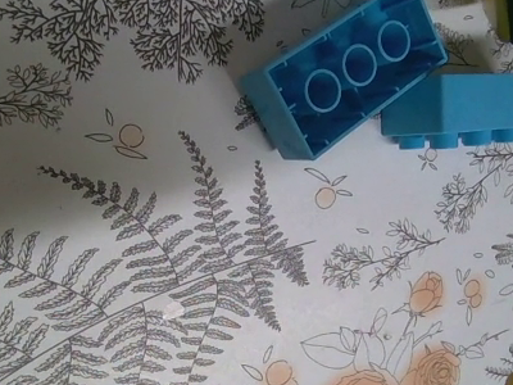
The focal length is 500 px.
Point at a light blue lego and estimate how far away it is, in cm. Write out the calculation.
Pixel: (341, 76)
Endpoints: (265, 126), (431, 22)
Size in pixels = sqrt((431 - 265)^2 + (126 - 22)^2) = 196 px
Actual size: about 6.6 cm
Depth = focal length * actual size / size in pixels = 500 * 6.6 / 196 = 16.8 cm
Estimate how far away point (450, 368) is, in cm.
21.9
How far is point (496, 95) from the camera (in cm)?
17.0
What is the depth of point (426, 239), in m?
0.20
